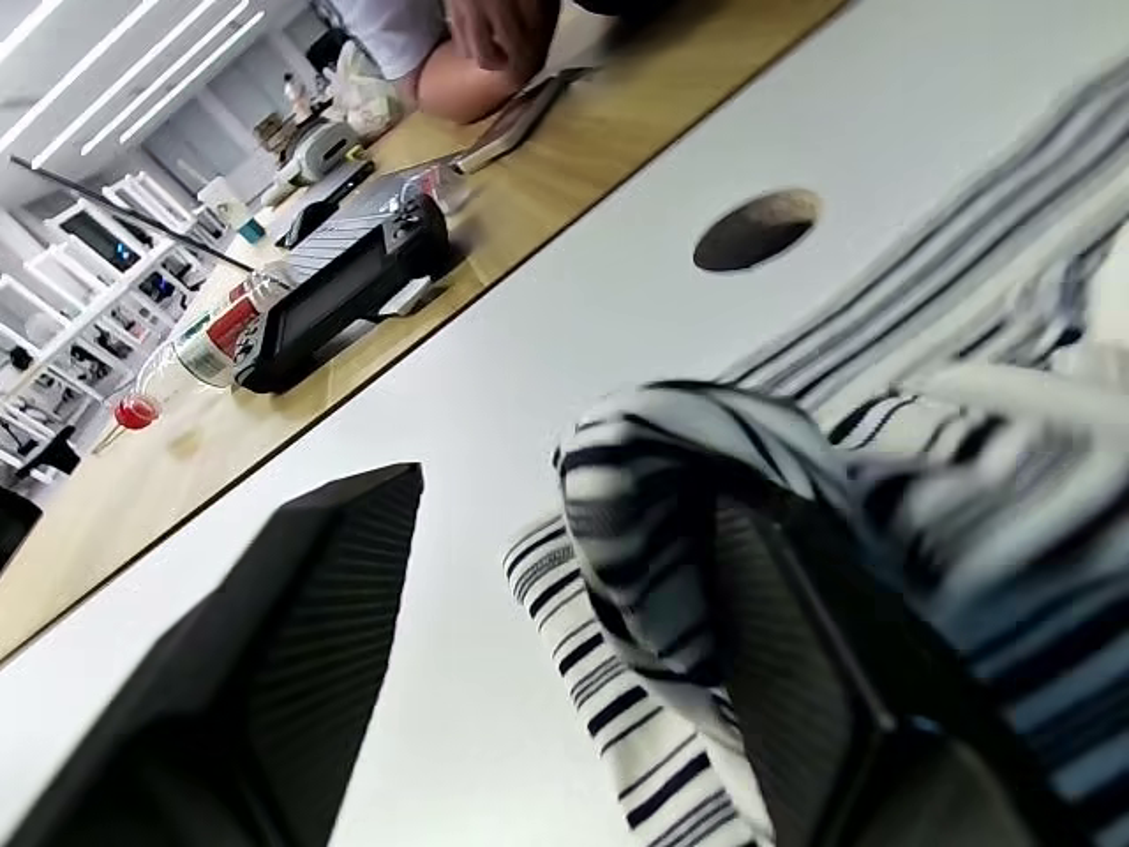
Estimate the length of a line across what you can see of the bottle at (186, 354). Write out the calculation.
Actual span ≈ 5.9 cm
Edges: (172, 337), (211, 387)
Span in pixels = √((211 - 172)² + (387 - 337)²) = 63 px
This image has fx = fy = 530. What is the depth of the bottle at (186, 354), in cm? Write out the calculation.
Distance = focal length · actual span / span in pixels = 530 · 5.9 / 63 = 49.6 cm
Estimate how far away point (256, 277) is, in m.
0.514
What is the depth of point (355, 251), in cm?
45.9
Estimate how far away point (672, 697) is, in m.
0.092
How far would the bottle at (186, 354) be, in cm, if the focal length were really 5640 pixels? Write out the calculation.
Distance = focal length · actual span / span in pixels = 5640 · 5.9 / 63 = 528.2 cm
